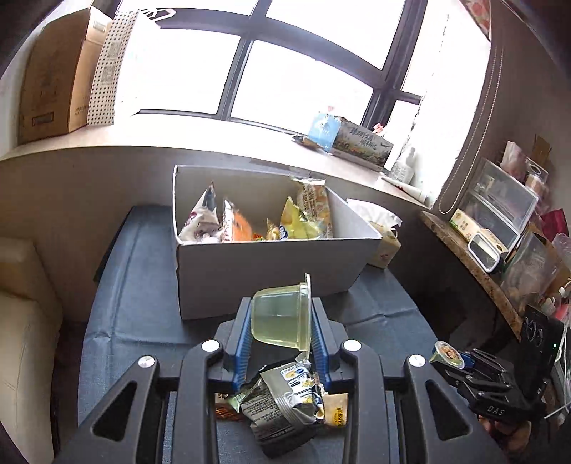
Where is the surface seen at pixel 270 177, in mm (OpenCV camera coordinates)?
(-21, -130, 396)

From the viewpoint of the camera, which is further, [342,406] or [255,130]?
[255,130]

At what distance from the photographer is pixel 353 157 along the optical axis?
80.9 centimetres

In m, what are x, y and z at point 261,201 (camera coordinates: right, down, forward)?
(-0.039, -0.089, 0.414)

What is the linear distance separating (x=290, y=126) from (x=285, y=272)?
2.957ft

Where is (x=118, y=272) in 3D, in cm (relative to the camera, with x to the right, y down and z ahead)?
(-23.6, 3.7, 25.3)

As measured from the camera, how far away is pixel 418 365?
0.062 metres

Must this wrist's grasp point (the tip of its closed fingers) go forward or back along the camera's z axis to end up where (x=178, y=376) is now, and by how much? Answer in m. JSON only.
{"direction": "back", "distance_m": 0.067}

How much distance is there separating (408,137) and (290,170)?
2.295ft

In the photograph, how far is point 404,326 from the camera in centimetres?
34.4

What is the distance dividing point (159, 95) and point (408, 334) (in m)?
1.143

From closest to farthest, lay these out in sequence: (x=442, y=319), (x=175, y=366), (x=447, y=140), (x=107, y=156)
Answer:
(x=175, y=366), (x=107, y=156), (x=447, y=140), (x=442, y=319)

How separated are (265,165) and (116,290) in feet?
1.174

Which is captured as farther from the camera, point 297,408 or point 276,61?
point 276,61

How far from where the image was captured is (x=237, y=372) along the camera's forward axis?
7.1 centimetres

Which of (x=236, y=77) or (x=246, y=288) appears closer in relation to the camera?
(x=246, y=288)

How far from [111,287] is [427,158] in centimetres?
102.3

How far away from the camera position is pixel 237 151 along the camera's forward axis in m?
0.427

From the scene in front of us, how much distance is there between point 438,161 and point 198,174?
83.2 cm

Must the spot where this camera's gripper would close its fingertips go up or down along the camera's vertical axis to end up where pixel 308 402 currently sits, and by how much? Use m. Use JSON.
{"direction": "down", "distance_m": 0.095}

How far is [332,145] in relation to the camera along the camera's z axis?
0.753 metres

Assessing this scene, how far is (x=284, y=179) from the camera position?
0.409 metres

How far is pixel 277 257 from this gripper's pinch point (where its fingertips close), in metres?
0.109

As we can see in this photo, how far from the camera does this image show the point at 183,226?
1.226 feet

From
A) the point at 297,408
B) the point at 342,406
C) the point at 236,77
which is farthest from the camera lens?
the point at 236,77

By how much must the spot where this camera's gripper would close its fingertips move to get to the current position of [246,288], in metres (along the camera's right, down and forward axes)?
(-0.041, 0.012, 0.118)

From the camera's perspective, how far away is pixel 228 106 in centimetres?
76.9
